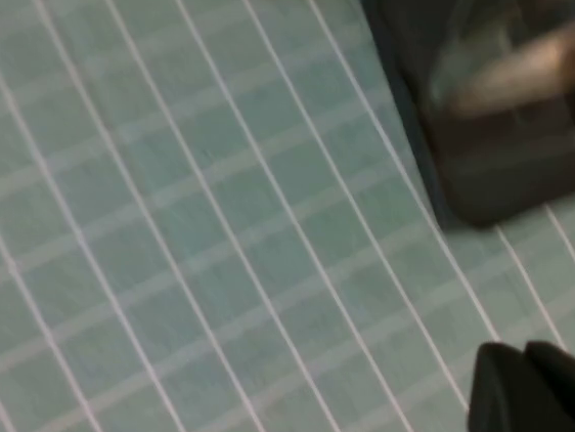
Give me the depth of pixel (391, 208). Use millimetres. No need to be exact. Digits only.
410
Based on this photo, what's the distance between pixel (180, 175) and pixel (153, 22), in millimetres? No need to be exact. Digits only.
100
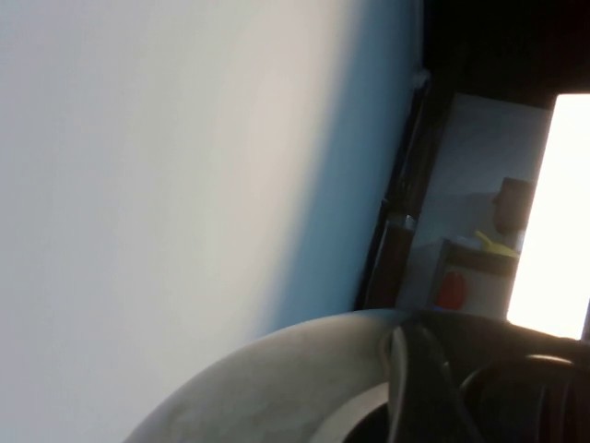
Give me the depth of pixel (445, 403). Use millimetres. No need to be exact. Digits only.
82
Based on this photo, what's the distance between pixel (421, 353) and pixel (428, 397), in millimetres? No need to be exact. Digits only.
15
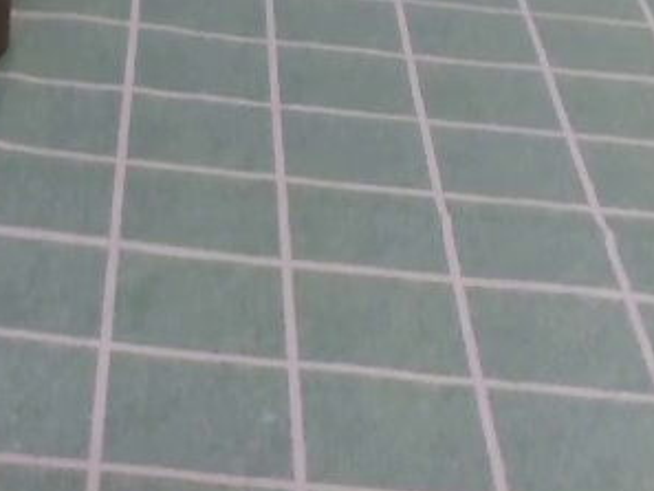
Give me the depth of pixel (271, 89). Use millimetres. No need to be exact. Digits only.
447
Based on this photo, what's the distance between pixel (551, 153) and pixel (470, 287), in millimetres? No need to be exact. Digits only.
82
